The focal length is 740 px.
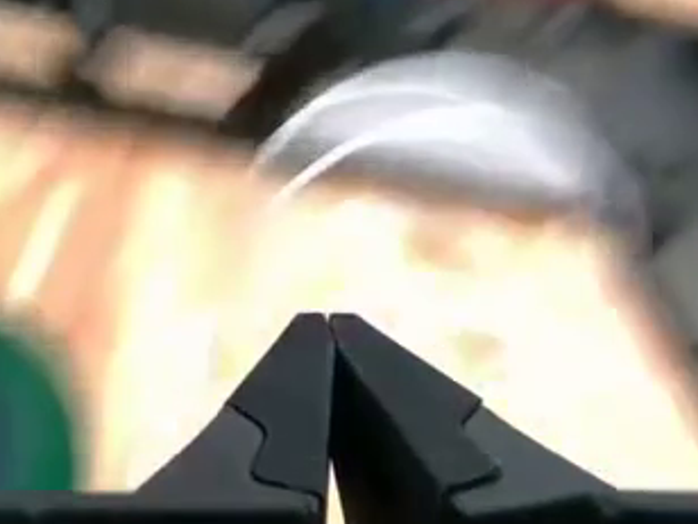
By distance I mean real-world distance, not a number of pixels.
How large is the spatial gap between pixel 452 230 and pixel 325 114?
17.9 cm

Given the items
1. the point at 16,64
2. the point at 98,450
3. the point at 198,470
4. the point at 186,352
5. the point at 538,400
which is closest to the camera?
the point at 198,470

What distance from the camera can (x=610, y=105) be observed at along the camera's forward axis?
101.69 inches

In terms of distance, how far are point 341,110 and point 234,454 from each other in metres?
0.736

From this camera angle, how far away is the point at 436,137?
82.6 cm

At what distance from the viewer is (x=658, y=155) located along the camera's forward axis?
2.889 metres

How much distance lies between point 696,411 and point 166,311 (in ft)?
1.369

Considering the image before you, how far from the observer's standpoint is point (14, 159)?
0.592 m

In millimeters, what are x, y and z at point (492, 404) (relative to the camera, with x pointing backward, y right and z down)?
(-549, 100, 101)

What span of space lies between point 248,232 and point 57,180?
0.167m

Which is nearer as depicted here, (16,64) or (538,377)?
(538,377)

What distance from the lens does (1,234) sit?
1.716 feet

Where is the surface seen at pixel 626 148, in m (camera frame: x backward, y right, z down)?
(-2.719, 0.973, -0.408)

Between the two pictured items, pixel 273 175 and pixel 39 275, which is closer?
pixel 39 275

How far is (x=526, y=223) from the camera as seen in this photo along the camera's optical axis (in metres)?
0.765

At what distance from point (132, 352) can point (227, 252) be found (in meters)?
0.136

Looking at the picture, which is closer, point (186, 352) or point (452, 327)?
point (186, 352)

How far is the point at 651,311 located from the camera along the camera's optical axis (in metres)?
0.706

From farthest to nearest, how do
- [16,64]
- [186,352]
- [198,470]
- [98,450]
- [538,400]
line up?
[16,64] > [538,400] > [186,352] > [98,450] > [198,470]

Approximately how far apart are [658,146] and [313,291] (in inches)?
101.50

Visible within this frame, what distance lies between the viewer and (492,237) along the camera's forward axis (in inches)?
28.63

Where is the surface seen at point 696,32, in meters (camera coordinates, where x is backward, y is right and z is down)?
(-2.562, 1.156, -0.773)

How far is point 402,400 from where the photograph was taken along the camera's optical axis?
0.249 ft
